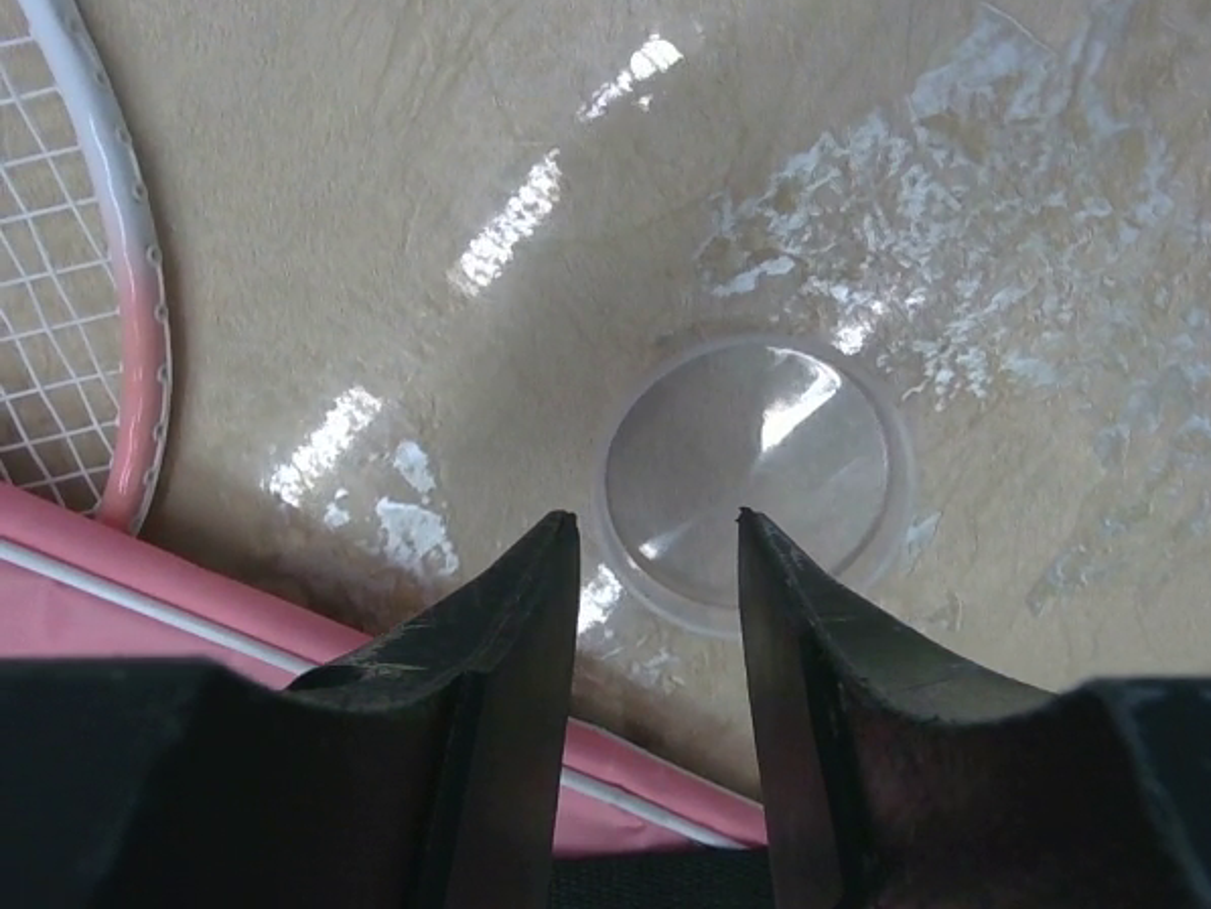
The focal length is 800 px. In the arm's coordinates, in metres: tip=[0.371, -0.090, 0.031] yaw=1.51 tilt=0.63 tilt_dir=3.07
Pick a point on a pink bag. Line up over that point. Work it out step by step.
Pink bag: pixel (88, 589)
Spot straight below the gripper: (658, 496)
Offset right in the picture: about -0.105 m
Offset up in the picture: about -0.009 m
Picture right, in the arm's axes = (cos(yaw), sin(yaw)) = (cos(1.51), sin(1.51)) = (0.061, 0.998)
Picture up, in the arm's axes = (-sin(yaw), cos(yaw)) = (-0.998, 0.061)
Move = offset right * picture right + offset up * picture up = -0.105 * (0.061, 0.998) + (-0.009) * (-0.998, 0.061) = (0.003, -0.105) m
New position = tip + move = (0.371, -0.090) + (0.003, -0.105) = (0.374, -0.195) m
Length of the move = sqrt(0.003^2 + (-0.105)^2) = 0.105 m
Already lined up (within 0.02 m)? 0.105 >= 0.02, so no
